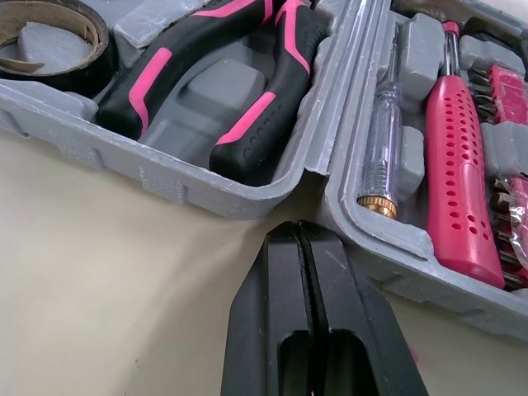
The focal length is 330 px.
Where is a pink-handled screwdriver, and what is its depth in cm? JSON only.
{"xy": [458, 165], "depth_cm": 10.9}
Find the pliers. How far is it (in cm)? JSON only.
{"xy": [247, 120], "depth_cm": 9.2}
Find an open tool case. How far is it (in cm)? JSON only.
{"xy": [165, 175], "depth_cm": 8.2}
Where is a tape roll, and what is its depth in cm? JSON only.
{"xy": [93, 71], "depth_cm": 9.6}
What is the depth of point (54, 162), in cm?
9.3
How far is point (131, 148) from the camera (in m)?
0.078
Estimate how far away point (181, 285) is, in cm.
8.5
